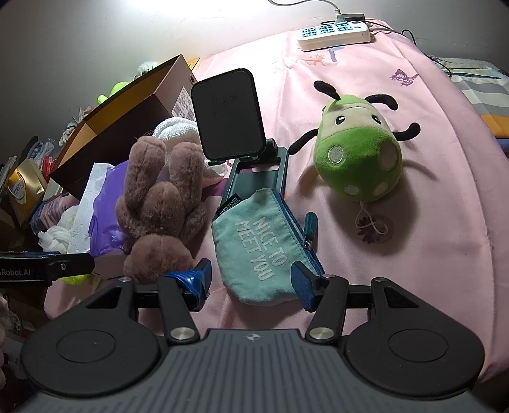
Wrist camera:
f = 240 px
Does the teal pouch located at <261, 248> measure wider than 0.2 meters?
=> No.
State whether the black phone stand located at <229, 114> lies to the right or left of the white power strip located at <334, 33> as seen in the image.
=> Left.
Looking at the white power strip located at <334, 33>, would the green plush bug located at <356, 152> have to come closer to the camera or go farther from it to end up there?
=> Farther.
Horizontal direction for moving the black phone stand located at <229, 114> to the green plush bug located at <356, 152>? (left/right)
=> Right.
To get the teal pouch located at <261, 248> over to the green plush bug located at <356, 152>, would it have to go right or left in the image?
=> Right.
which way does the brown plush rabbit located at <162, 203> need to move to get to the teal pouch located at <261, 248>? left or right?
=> Right.
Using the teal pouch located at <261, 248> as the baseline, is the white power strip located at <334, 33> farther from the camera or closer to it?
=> Farther.
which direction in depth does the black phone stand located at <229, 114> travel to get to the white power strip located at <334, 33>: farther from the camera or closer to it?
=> Farther.
